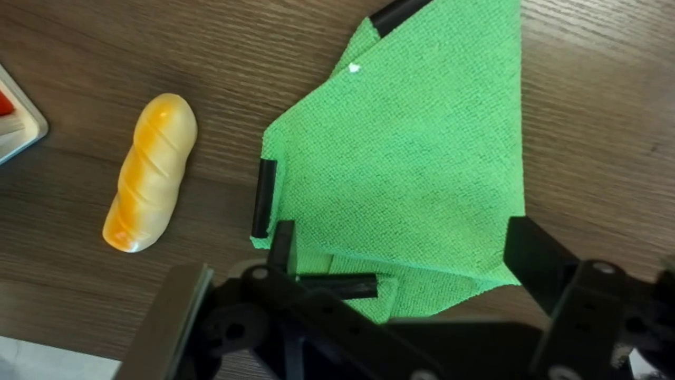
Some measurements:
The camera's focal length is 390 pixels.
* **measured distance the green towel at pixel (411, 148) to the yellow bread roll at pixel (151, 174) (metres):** 0.148
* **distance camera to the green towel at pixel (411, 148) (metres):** 0.223
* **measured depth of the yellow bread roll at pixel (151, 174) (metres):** 0.217
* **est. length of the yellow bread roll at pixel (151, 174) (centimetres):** 10.3
